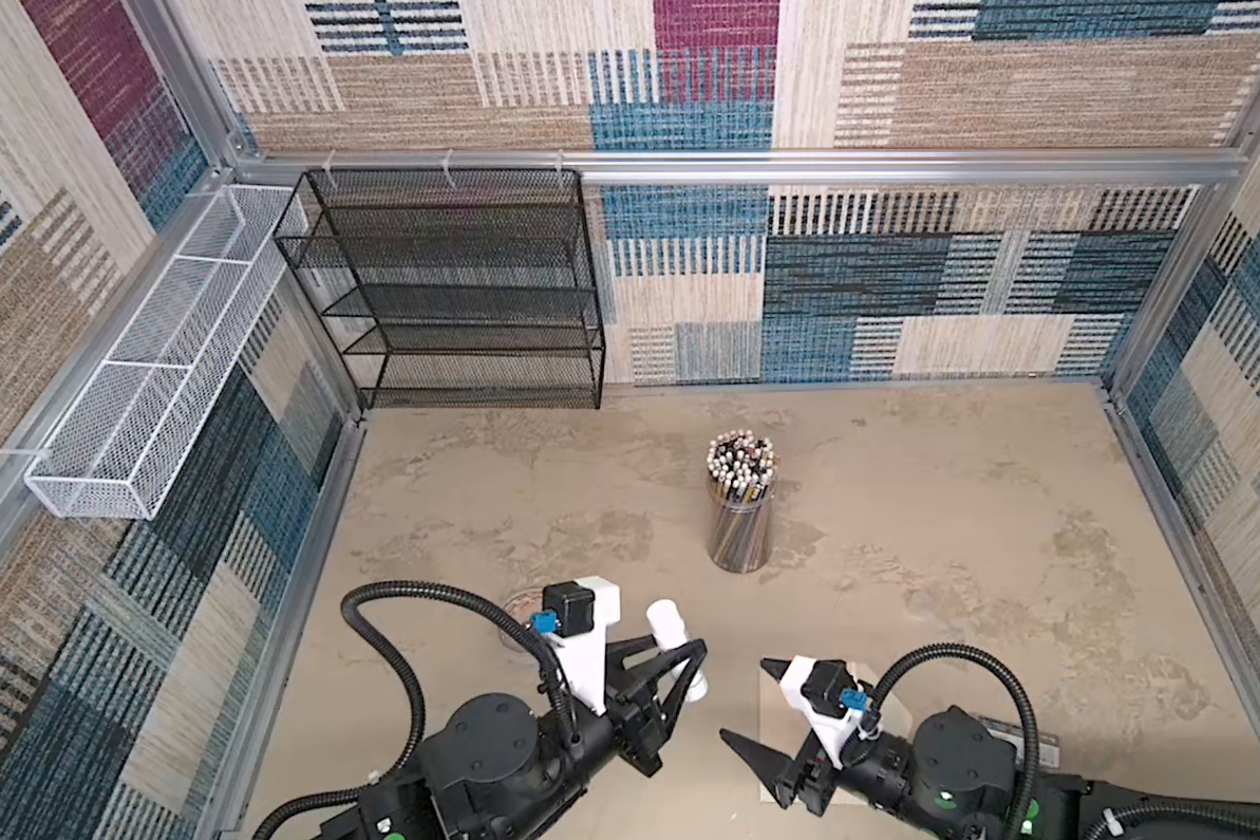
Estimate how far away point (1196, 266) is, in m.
1.07
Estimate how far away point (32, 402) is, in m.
0.68
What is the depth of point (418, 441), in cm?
118.4
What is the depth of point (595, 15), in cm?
83.6
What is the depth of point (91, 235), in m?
0.75
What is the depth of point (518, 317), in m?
1.16
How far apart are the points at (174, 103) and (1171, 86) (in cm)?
110.9
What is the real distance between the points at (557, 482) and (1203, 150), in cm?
92.0
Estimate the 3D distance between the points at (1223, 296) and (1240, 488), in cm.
24.4
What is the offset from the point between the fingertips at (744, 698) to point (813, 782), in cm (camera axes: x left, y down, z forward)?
-5.0, 3.9, -8.7
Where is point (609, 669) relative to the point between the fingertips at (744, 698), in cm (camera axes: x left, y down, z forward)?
10.5, -5.3, -10.6
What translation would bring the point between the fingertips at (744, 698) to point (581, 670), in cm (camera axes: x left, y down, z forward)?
12.1, -6.2, -14.4
